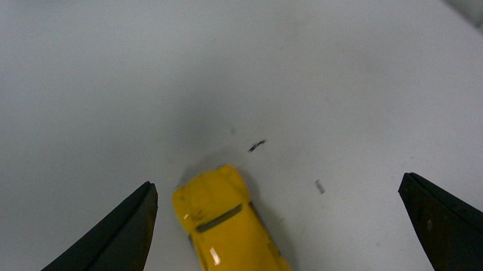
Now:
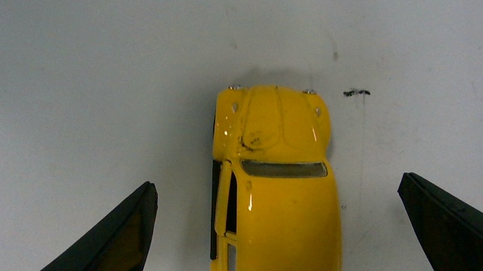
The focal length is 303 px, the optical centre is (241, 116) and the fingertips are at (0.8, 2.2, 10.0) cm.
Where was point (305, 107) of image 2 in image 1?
[220, 177]
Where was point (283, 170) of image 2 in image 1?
[220, 219]
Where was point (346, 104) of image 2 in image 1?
[254, 156]
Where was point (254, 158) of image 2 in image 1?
[202, 222]
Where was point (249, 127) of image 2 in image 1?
[194, 206]
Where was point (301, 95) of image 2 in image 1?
[216, 171]
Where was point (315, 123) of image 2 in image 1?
[230, 182]
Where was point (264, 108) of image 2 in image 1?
[197, 191]
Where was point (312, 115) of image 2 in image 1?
[226, 179]
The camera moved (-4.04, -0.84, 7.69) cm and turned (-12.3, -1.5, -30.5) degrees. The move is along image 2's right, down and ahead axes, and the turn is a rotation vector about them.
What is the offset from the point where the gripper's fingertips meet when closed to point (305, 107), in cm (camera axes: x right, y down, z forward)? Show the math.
Match in image 1: (220, 177)
Lens distortion: small
Corrected for the turn = (220, 177) rotated by (12.3, 1.5, 30.5) degrees = (217, 97)
Disparity in x = 217 − 305 = -88 px
Pixels from centre = 217 − 241 = -24 px
Depth = (focal length × move right − pixels from centre × move ahead) / disparity = (303 × (-4.04) − (-24) × 7.69) / (-88) = (-1224.12 − (-184.56)) / (-88) = -1039.56 / (-88) = 11.8 cm
Right of the camera = (x − centre x) × depth / focal length = (305 − 241) × 11.8 / 303 = 2.5 cm
Down from the camera = (y − centre y) × depth / focal length = (107 − 116) × 11.8 / 303 = -0.4 cm
Offset = (right, down, depth) − fingertips = (2.5, -0.4, 11.8) − (0.8, 2.2, 10.0) = (1.7, -2.6, 1.8) cm
Would closing now pinch that exact spot? no
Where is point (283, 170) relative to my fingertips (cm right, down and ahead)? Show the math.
Match in image 1: (220, 219)
Lens distortion: small
Corrected for the turn = (220, 219) rotated by (12.3, 1.5, 30.5) degrees = (198, 132)
Disparity in x = 198 − 283 = -85 px
Pixels from centre = 198 − 241 = -43 px
Depth = (focal length × move right − pixels from centre × move ahead) / disparity = (303 × (-4.04) − (-43) × 7.69) / (-85) = (-1224.12 − (-330.67)) / (-85) = -893.45 / (-85) = 10.5 cm
Right of the camera = (x − centre x) × depth / focal length = (283 − 241) × 10.5 / 303 = 1.5 cm
Down from the camera = (y − centre y) × depth / focal length = (170 − 116) × 10.5 / 303 = 1.9 cm
Offset = (right, down, depth) − fingertips = (1.5, 1.9, 10.5) − (0.8, 2.2, 10.0) = (0.7, -0.3, 0.5) cm
Would closing now pinch that exact spot? maybe
